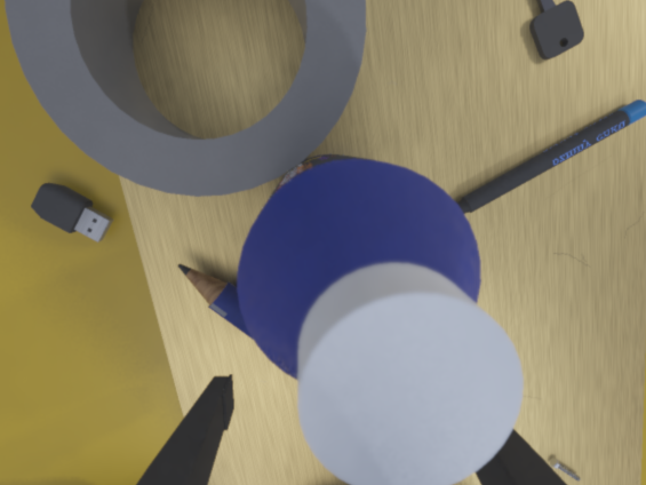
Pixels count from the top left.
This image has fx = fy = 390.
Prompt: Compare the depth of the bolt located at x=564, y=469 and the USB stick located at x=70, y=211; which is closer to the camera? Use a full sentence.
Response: In the comparison between the bolt located at x=564, y=469 and the USB stick located at x=70, y=211, the closer to the camera is the USB stick.

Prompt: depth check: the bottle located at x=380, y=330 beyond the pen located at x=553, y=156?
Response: no

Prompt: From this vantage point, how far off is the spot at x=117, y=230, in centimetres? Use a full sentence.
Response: Relative to the camera, the spot at x=117, y=230 sits at a depth of 19.0 centimetres.

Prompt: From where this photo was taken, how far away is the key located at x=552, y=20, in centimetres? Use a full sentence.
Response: Measured from the camera, the key located at x=552, y=20 is 17.4 centimetres away.

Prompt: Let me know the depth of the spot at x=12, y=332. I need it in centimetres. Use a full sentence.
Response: The z-distance from the camera to the spot at x=12, y=332 is 19.9 centimetres.

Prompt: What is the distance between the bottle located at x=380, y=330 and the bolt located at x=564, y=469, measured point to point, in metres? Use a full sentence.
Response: The distance from the bottle located at x=380, y=330 to the bolt located at x=564, y=469 is 0.260 metres.

